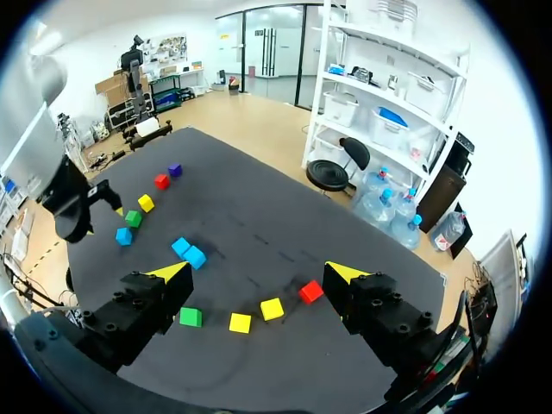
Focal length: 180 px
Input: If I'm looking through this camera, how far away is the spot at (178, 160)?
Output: 569 mm
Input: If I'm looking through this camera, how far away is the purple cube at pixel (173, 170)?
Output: 494 mm
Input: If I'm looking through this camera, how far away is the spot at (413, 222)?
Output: 807 mm
